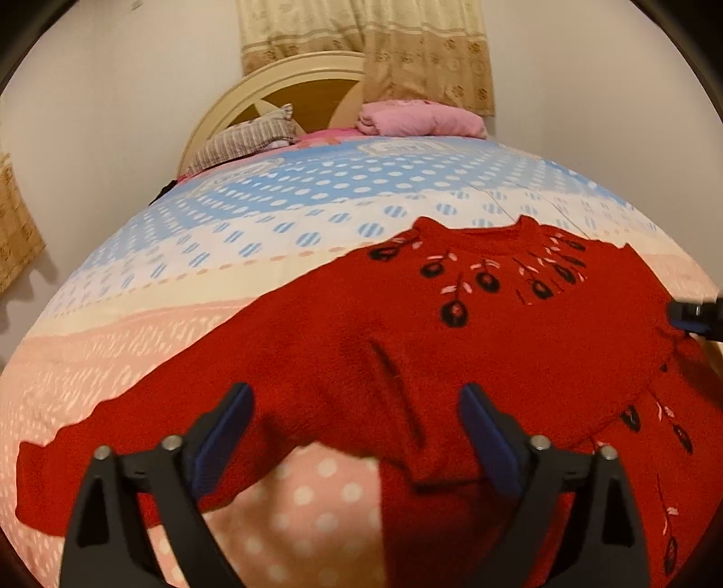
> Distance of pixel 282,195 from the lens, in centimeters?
About 46.5 centimeters.
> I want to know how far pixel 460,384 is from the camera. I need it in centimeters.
About 13.7 centimeters.
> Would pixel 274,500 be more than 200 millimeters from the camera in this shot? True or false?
False.
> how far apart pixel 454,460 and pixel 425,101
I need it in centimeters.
About 164.2 centimeters.
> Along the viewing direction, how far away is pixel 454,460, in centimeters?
About 10.5 centimeters.
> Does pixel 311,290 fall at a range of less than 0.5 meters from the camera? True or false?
True.
